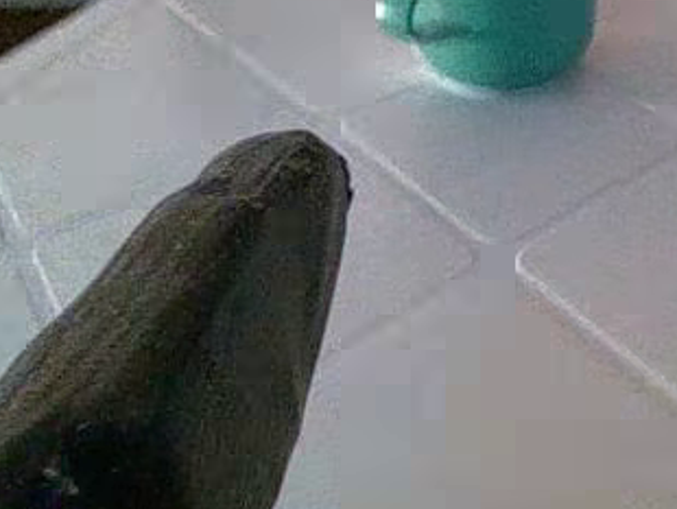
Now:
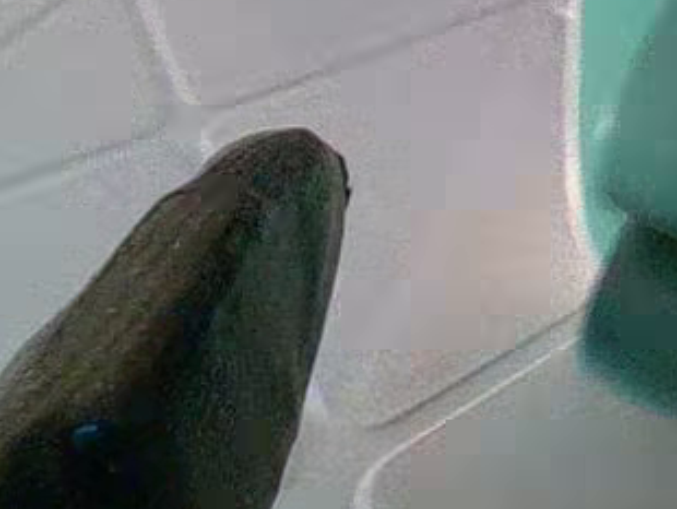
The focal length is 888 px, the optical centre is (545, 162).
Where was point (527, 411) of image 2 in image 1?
[404, 105]
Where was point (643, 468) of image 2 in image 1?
[451, 112]
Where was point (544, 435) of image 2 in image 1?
[412, 109]
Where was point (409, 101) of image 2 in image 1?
[337, 33]
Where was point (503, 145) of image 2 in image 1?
[387, 43]
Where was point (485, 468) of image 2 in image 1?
[388, 117]
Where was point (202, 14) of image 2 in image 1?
[214, 12]
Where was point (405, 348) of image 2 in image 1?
[350, 95]
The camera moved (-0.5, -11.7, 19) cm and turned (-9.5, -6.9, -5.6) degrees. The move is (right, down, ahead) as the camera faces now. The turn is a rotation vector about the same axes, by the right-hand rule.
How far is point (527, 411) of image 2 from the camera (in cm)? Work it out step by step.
Match in image 1: (404, 105)
Lens distortion: small
Corrected for the turn = (404, 105) rotated by (9.5, 6.9, 5.6) degrees = (524, -53)
Parallax in y = -53 - 411 = -464 px
Pixels from centre = -53 - 162 = -215 px
Depth = (focal length * move down - pixels from centre * move ahead) / parallax = (888 * (-11.7) - (-215) * 19) / (-464) = (-10389.6 - (-4085)) / (-464) = -6304.6 / (-464) = 13.6 cm
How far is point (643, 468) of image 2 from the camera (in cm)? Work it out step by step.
Match in image 1: (451, 112)
Lens distortion: small
Corrected for the turn = (451, 112) rotated by (9.5, 6.9, 5.6) degrees = (570, -42)
Parallax in y = -42 - 468 = -510 px
Pixels from centre = -42 - 162 = -204 px
Depth = (focal length * move down - pixels from centre * move ahead) / parallax = (888 * (-11.7) - (-204) * 19) / (-510) = (-10389.6 - (-3876)) / (-510) = -6513.6 / (-510) = 12.8 cm
